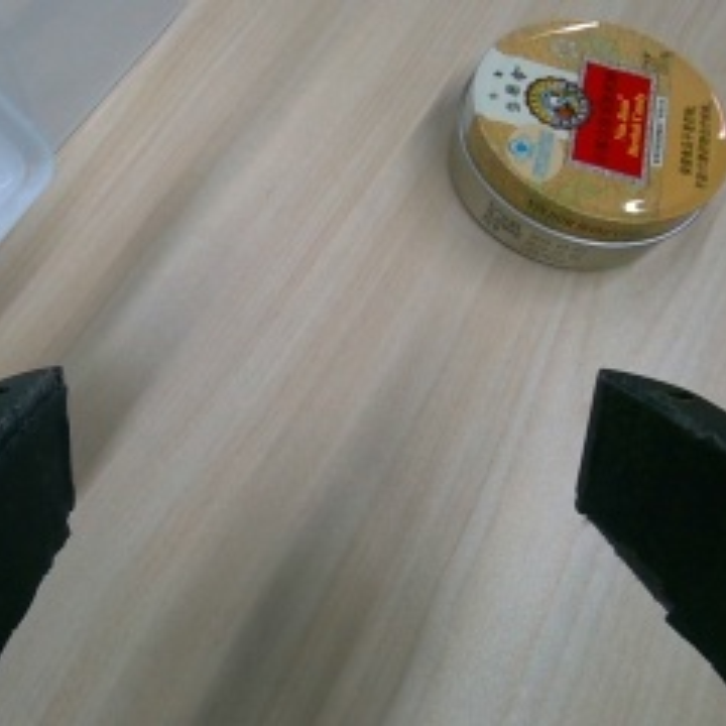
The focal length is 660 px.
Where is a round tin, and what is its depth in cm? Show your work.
Location: (591, 140)
Edges: (471, 88), (703, 204)
Apparent size = sqrt((703 - 471)^2 + (204 - 88)^2) = 259 px
Real size: about 6.6 cm
Depth = focal length * real size / apparent size = 660 * 6.6 / 259 = 16.8 cm
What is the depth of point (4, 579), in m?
0.075
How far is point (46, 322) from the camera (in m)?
0.170
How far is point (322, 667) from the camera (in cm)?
14.3
